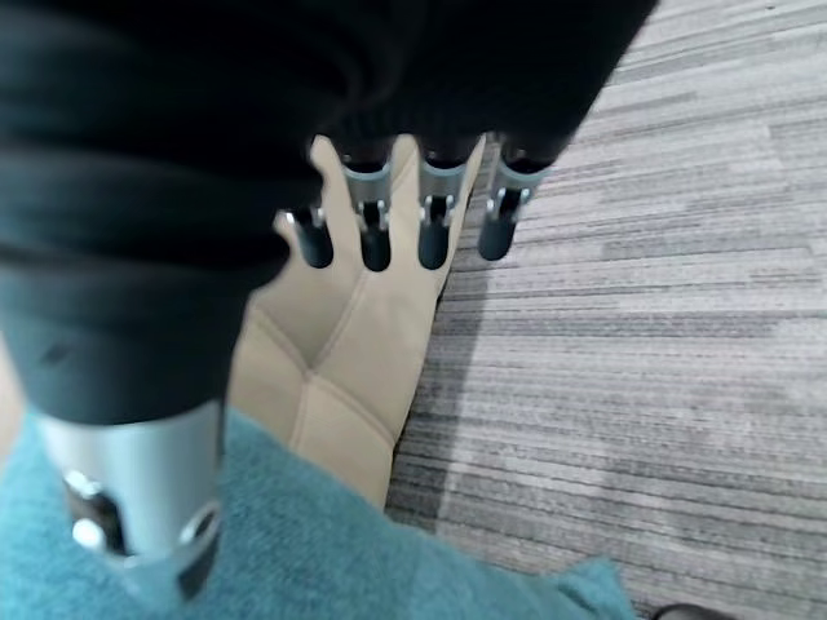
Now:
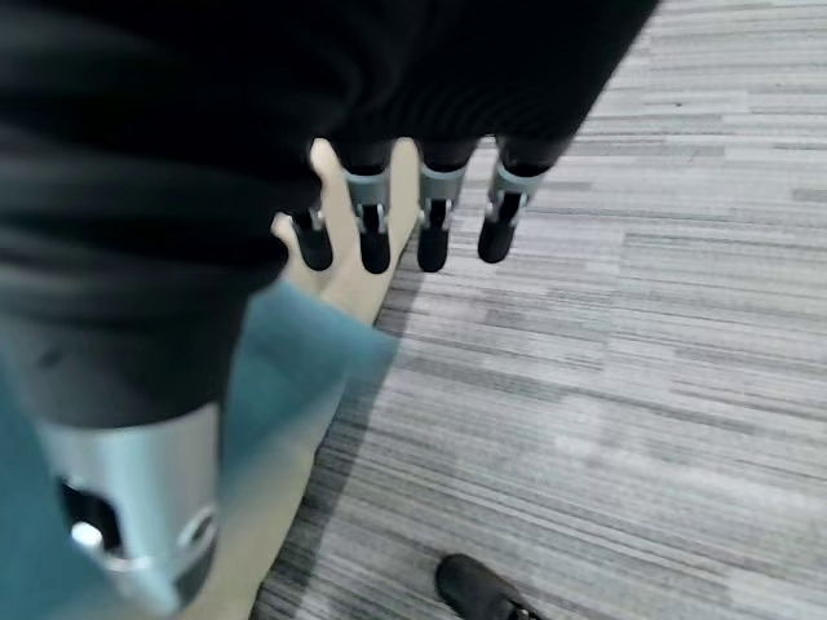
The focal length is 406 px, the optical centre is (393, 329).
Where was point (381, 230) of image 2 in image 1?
on the gripper
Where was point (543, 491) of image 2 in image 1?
[798, 471]
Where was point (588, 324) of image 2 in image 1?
[768, 230]
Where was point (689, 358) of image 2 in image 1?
out of view
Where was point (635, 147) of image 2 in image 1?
[736, 51]
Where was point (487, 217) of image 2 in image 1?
on the gripper
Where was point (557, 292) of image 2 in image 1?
[702, 204]
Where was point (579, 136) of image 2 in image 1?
[659, 58]
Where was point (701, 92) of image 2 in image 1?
out of view
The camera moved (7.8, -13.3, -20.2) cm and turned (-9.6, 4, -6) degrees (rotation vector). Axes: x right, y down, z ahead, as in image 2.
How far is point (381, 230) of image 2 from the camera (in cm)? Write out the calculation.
Same point in image 1: it moves with the camera, so can't triangulate
Depth by eye ≈ 16.7 cm
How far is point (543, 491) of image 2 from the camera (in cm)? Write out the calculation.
Same point in image 1: (798, 471)
Lens distortion: small
Without the rotation = (798, 471) rotated by (9.6, -4, 6) degrees = (716, 427)
Parallax in x = 716 - 543 = 173 px
Pixels from centre = 716 - 393 = 323 px
Depth = (focal length * move right - pixels from centre * move ahead) / parallax = (406 * 7.8 - 323 * (-20.2)) / 173 = (3166.8 - (-6524.6)) / 173 = 9691.4 / 173 = 56.0 cm
